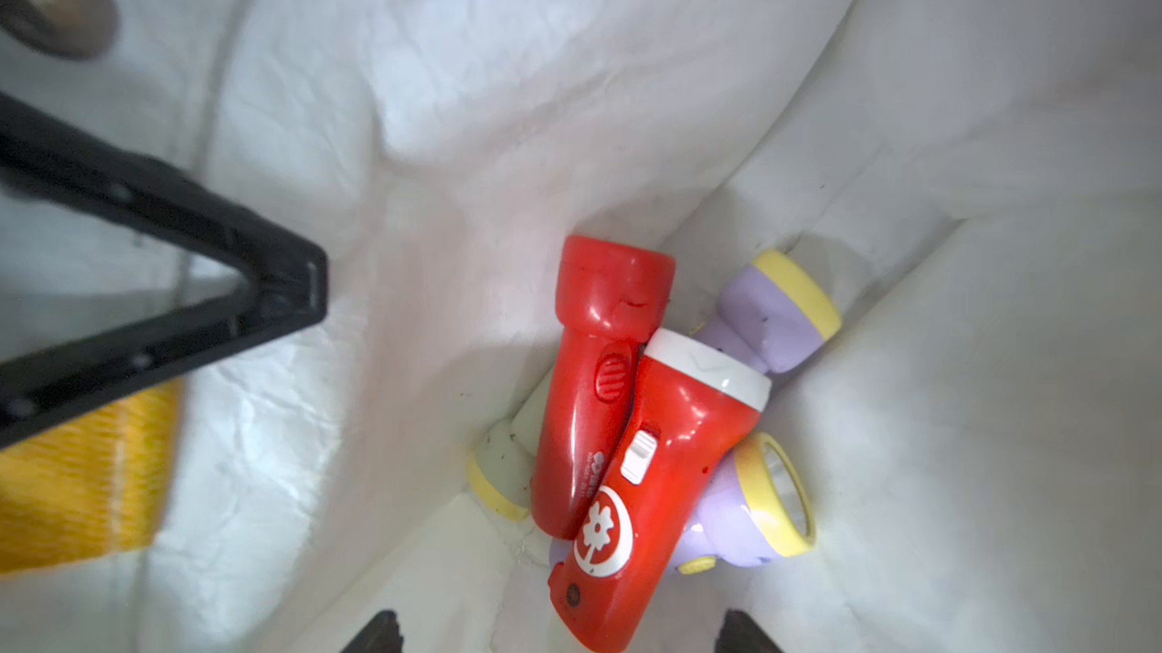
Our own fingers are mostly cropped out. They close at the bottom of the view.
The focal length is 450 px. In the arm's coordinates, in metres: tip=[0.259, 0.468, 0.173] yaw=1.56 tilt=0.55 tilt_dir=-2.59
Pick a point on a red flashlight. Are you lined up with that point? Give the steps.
Red flashlight: at (615, 279)
Going straight down, the gripper lands at: (625, 540)
Offset right in the image ≈ -0.003 m
Offset up in the image ≈ 0.087 m
Image right, in the arm's axes = (cos(yaw), sin(yaw)) = (cos(1.56), sin(1.56)) = (0.011, 1.000)
Image up, in the arm's axes = (-sin(yaw), cos(yaw)) = (-1.000, 0.011)
Move = offset right × image right + offset up × image up = -0.003 × (0.011, 1.000) + 0.087 × (-1.000, 0.011) = (-0.087, -0.002) m
Target = tip + move = (0.259, 0.468) + (-0.087, -0.002) = (0.172, 0.466) m
Distance to move = √((-0.087)² + (-0.002)²) = 0.087 m
Lined up (within 0.02 m)? 0.087 ≥ 0.02, so no
